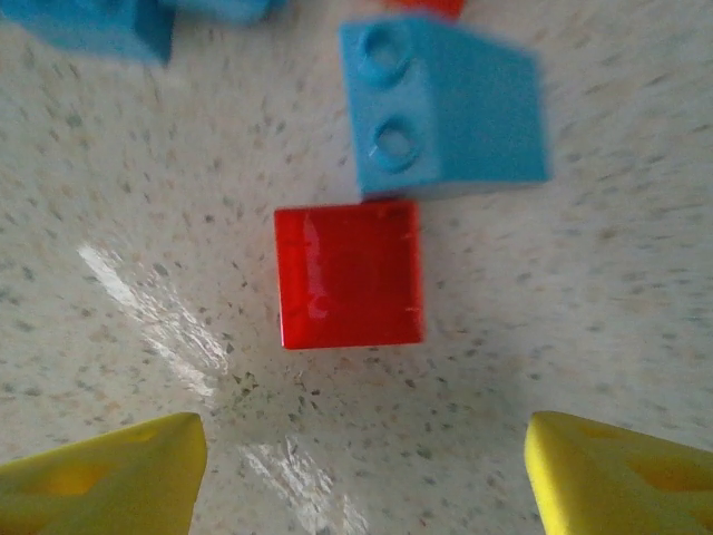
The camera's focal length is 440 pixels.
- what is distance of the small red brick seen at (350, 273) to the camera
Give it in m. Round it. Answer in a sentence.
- The small red brick seen at (350, 273) sits 0.10 m from the camera.
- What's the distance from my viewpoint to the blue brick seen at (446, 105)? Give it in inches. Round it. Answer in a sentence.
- Along the camera's viewing axis, the blue brick seen at (446, 105) is 3 in out.
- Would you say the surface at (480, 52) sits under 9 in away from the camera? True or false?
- True.
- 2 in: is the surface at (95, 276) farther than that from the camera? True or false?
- True.
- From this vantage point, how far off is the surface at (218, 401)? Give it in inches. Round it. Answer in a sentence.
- The z-distance from the camera to the surface at (218, 401) is 5 in.
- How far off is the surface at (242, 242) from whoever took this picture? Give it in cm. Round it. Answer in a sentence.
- Measured from the camera, the surface at (242, 242) is 12 cm away.
